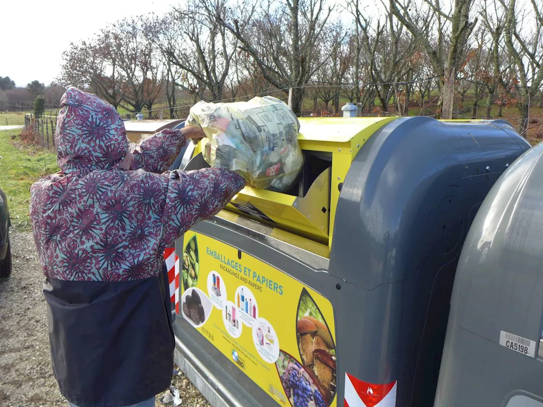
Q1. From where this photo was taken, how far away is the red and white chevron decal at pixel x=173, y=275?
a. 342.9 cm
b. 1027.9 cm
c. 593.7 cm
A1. a.

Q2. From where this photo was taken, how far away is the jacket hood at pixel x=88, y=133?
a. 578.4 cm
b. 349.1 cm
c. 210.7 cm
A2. c.

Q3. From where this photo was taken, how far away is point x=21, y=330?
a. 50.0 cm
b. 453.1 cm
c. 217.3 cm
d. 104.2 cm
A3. b.

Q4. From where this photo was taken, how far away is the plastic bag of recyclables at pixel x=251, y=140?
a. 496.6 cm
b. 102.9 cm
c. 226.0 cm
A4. c.

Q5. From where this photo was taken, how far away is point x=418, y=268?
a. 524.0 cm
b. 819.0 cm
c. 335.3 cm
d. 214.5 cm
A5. d.

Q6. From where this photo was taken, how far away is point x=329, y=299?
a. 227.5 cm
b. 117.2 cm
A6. a.

